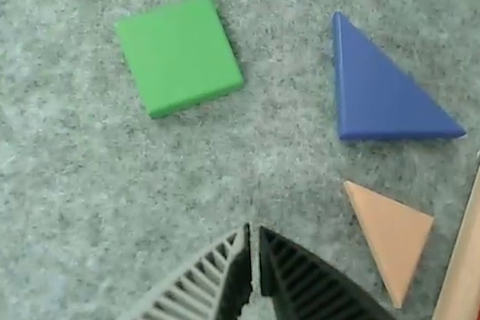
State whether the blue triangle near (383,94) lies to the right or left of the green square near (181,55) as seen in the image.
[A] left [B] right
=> B
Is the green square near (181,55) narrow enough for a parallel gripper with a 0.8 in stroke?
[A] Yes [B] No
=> B
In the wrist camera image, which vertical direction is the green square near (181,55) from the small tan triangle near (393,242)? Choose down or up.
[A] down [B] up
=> B
